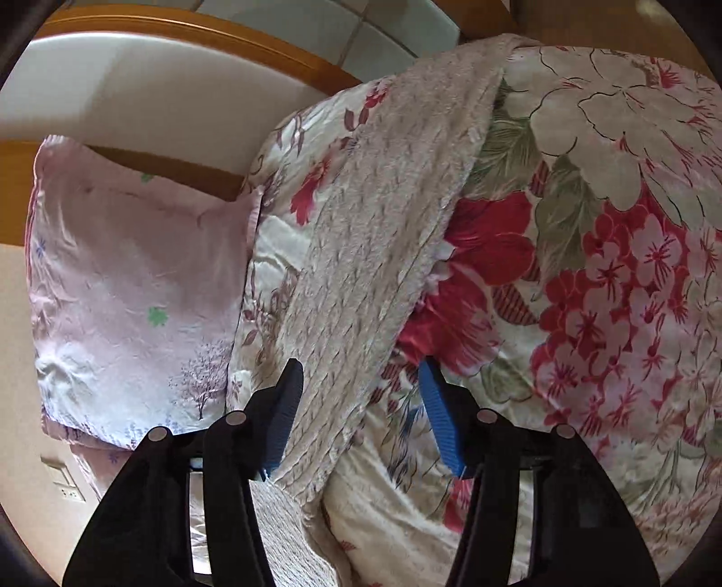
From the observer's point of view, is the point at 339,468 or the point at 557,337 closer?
the point at 557,337

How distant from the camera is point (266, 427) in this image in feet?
0.248

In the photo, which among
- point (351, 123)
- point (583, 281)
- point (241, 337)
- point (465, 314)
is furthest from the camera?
point (241, 337)

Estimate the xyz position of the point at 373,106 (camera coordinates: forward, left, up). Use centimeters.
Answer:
(17.6, -1.0, 14.2)

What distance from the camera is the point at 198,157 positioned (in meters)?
0.307

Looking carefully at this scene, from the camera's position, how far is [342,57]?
1.097 meters

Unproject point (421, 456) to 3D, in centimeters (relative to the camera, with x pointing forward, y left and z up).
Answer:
(11.6, -2.9, -7.9)

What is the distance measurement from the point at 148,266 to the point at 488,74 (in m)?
0.311

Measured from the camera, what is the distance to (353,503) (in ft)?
0.472

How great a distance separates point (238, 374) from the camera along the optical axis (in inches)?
12.42

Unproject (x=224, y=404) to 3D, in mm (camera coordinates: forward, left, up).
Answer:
(327, 185, -152)

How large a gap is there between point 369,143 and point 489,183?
9.8 centimetres

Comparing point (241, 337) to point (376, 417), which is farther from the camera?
point (241, 337)

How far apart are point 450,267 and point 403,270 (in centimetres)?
2.6

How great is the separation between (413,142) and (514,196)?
0.071m

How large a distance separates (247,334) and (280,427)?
239 mm

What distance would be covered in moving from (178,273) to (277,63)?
352 millimetres

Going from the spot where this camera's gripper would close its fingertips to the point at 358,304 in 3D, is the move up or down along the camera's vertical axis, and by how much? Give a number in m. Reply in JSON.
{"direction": "up", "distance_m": 0.031}

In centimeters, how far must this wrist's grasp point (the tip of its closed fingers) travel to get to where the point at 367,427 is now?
4.5

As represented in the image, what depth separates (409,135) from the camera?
0.141 metres

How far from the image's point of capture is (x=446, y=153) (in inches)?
4.65

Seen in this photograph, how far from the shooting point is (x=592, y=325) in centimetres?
6.8

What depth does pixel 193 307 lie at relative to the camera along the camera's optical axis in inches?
9.96

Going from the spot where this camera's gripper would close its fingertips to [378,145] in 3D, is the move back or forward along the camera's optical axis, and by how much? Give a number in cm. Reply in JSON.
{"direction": "forward", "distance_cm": 3.3}

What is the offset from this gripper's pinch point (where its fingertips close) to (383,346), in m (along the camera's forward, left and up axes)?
(0.018, -0.011, 0.008)

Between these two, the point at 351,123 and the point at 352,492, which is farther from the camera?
the point at 351,123

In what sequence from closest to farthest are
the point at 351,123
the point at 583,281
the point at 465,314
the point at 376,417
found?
the point at 583,281
the point at 465,314
the point at 376,417
the point at 351,123
